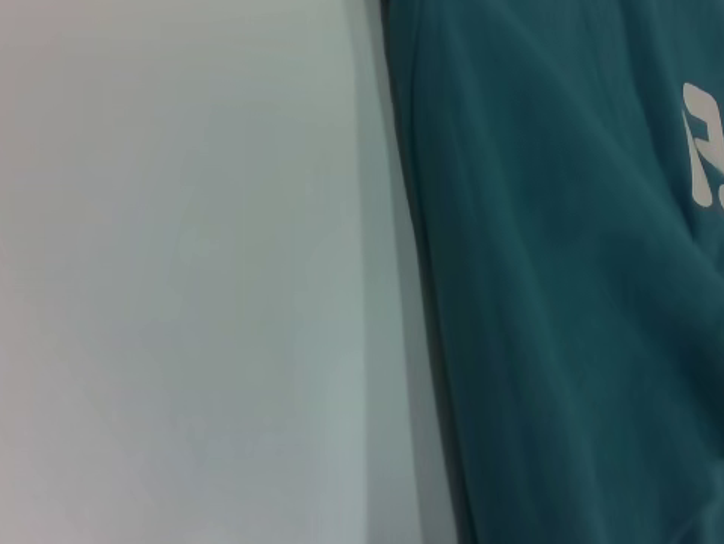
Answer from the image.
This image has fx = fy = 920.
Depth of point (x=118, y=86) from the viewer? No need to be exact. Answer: roughly 163 mm
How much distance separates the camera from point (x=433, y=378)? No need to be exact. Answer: roughly 207 mm
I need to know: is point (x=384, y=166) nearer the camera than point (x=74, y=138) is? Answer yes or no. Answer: no
